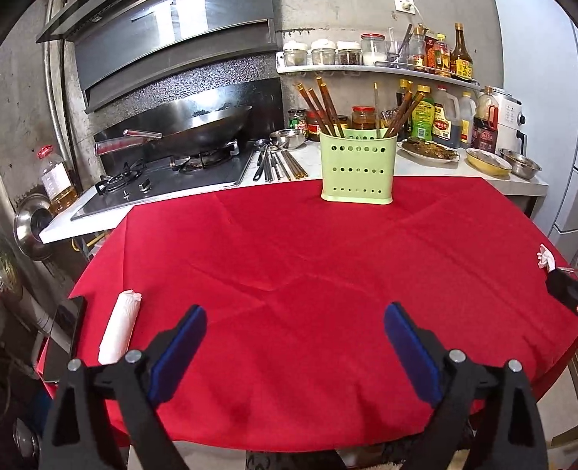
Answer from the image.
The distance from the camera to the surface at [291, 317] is 25.7 centimeters.
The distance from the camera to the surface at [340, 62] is 63.7 centimeters.
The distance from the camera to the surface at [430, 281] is 27.0 centimeters.
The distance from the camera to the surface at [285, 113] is 83.9 centimeters.
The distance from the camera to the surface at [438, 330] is 21.1 centimeters.
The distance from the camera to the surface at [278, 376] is 20.1 centimeters.
